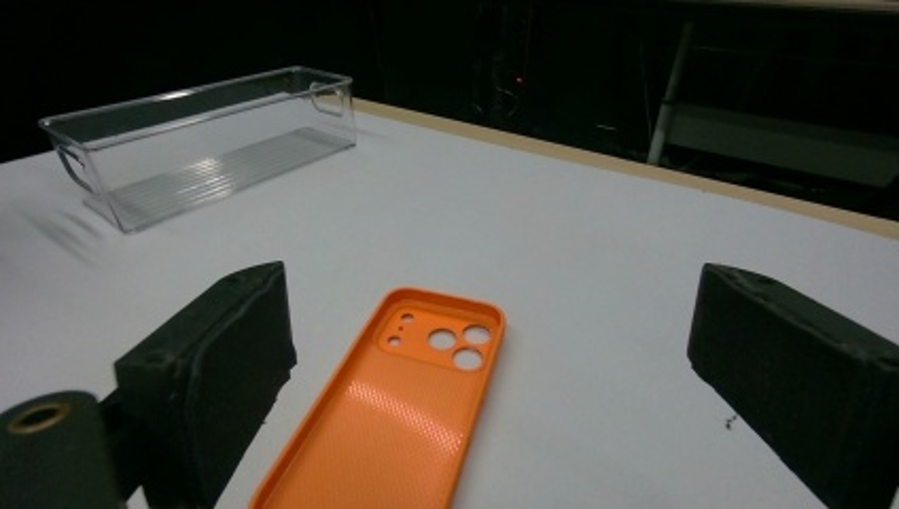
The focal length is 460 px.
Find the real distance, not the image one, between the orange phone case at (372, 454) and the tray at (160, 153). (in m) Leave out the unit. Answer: 0.306
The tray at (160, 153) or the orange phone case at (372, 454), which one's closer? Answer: orange phone case
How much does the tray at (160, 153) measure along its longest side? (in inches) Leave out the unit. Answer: 10.0
